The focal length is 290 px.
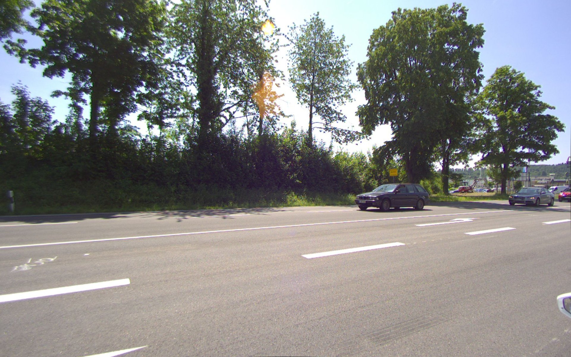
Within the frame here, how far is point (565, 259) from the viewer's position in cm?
597

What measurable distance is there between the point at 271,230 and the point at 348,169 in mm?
21465

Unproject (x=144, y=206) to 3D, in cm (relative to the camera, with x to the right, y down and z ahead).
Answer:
(-704, 124, 1439)

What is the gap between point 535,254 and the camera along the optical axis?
6.17 meters

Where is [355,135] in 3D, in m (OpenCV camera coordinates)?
(5.92, -3.79, 25.43)

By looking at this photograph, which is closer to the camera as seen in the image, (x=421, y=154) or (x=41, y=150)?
(x=41, y=150)

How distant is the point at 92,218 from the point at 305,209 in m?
8.55

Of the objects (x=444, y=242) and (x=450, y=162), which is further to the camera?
(x=450, y=162)

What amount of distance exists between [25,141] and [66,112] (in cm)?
327

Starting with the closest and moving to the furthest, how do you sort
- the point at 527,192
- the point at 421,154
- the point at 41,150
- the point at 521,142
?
the point at 41,150
the point at 527,192
the point at 421,154
the point at 521,142

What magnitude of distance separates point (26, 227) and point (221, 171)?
13.4 meters

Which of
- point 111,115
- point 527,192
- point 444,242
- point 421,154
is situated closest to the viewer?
point 444,242

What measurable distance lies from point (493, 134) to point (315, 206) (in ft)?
112

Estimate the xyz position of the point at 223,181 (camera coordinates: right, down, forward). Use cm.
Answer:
(-456, 6, 2081)

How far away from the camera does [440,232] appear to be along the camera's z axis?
28.0 ft

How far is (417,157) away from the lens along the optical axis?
28.6 meters

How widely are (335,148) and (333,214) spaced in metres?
16.9

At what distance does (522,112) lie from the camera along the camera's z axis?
129 ft

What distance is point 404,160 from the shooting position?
30.5m

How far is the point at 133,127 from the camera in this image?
19.0 m

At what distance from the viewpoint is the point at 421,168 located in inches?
1184

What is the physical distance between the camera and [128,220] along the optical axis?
9351 millimetres

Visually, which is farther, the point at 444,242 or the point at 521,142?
the point at 521,142
